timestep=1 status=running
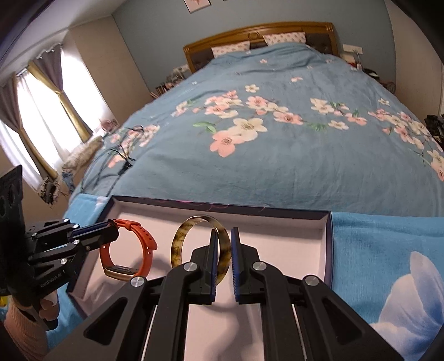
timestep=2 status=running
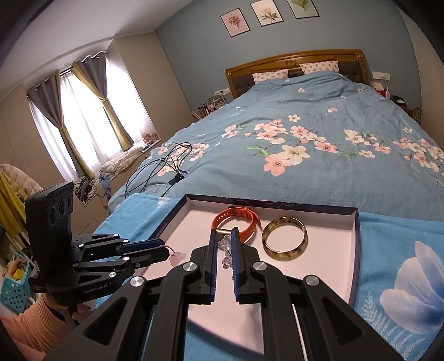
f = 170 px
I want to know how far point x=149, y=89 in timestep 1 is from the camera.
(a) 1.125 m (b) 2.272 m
(b)
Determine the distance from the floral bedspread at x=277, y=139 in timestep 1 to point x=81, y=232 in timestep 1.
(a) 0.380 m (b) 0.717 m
(a)
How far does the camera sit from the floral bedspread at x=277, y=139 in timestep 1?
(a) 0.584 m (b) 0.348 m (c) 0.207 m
(b)
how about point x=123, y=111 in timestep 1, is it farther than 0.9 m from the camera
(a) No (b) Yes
(b)
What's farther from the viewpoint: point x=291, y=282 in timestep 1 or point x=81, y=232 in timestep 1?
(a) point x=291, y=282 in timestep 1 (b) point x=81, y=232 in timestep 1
(b)
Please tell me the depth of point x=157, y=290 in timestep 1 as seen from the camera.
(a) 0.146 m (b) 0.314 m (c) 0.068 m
(c)
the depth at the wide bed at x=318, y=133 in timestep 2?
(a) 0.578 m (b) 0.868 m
(a)
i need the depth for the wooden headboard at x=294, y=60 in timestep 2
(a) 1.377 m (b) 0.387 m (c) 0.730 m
(a)
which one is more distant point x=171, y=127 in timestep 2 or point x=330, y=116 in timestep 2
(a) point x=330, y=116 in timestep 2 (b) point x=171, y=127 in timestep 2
(b)
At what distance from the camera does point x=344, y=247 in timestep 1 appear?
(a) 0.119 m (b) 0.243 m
(a)
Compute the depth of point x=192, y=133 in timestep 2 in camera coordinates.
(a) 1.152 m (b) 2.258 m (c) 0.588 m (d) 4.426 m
(a)
